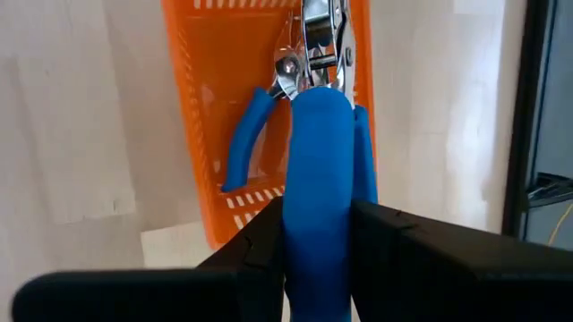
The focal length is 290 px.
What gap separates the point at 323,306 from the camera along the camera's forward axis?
0.077m

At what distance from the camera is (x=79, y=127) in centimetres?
17.7

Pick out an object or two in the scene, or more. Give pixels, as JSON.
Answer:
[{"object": "orange mesh basket", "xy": [215, 89]}]

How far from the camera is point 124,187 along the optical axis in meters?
0.192

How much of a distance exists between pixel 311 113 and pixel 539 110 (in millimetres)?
369

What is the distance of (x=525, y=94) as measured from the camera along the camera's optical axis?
322 mm

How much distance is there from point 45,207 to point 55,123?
0.052 meters

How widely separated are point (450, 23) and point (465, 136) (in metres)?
0.113

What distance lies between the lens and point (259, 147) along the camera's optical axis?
0.713 ft

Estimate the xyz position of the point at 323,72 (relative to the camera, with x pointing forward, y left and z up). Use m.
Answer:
(0.119, -0.016, 0.035)

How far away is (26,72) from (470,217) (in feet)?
1.347

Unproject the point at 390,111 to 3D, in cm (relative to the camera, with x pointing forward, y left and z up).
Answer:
(26.1, -9.5, 4.4)

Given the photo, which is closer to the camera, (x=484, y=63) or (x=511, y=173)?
(x=484, y=63)

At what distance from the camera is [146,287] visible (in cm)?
3.5

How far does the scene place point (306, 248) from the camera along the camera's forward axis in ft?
0.257

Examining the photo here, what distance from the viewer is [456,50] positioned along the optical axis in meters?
0.276

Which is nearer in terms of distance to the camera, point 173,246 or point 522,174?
point 173,246

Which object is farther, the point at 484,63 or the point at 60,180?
the point at 484,63
